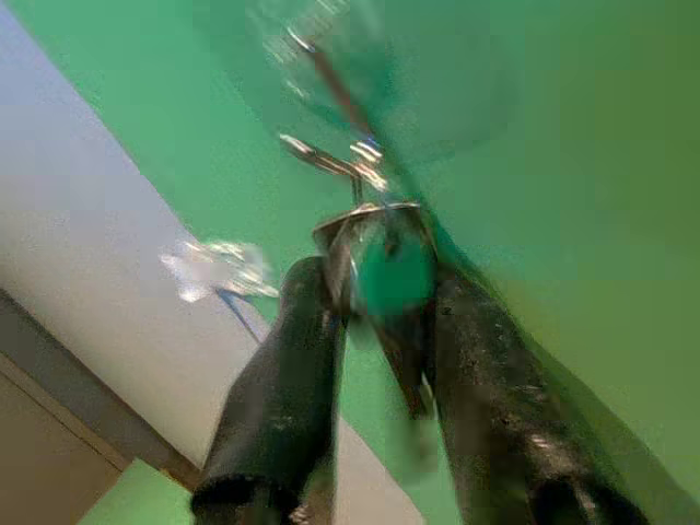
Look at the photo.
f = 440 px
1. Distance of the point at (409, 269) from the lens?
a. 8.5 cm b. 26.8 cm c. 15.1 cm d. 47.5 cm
a. 8.5 cm
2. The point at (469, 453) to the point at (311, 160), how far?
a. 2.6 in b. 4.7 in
a. 2.6 in
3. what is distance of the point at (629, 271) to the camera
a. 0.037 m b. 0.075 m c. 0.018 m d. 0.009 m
b. 0.075 m
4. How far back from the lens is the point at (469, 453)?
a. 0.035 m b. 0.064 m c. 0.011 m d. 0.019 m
b. 0.064 m
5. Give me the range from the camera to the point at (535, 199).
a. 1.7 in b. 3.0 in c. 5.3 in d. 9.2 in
b. 3.0 in
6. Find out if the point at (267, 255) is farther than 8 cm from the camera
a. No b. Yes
b. Yes
